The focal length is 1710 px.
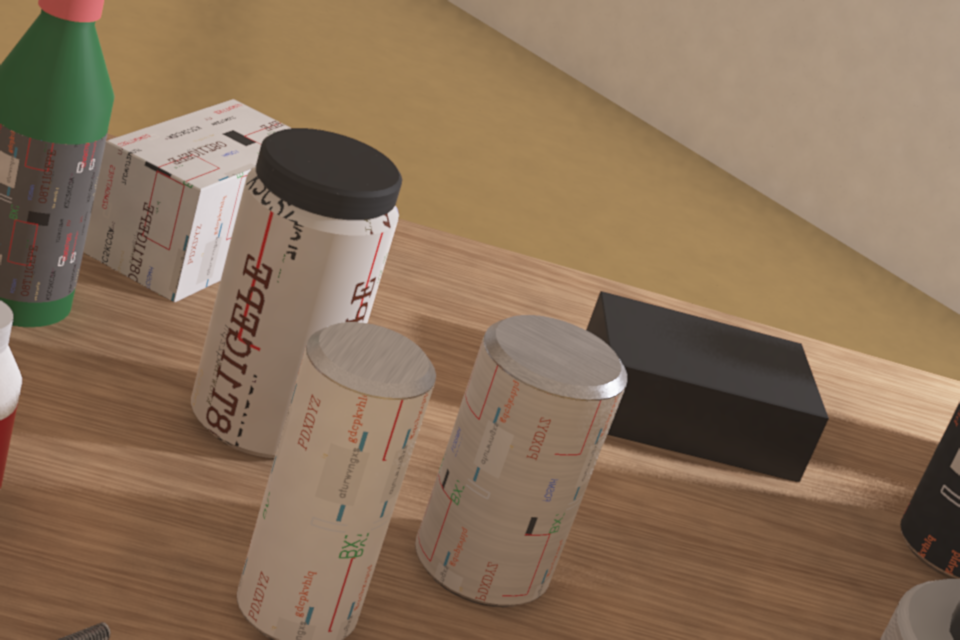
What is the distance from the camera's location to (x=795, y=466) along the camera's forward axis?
3.143ft

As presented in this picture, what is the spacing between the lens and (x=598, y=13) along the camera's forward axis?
12.926ft

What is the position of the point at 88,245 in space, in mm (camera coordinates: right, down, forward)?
(-218, -42, 952)

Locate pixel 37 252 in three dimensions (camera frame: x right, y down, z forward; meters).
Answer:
(-0.221, -0.034, 0.851)

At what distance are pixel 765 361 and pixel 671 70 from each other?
2913 mm

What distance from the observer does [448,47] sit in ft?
12.950

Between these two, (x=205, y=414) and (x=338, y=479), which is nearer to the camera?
(x=338, y=479)

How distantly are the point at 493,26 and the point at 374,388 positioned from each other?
11.783 feet

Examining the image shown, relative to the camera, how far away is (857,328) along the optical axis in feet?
10.557

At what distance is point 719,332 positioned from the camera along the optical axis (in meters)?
0.998

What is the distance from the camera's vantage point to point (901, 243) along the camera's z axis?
137.54 inches

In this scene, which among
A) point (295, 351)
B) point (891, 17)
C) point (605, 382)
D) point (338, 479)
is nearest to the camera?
point (338, 479)

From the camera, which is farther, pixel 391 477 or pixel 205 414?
pixel 205 414

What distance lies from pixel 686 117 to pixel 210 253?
2961mm

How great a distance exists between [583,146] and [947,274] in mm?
799

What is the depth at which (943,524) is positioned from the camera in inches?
35.82

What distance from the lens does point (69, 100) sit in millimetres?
816

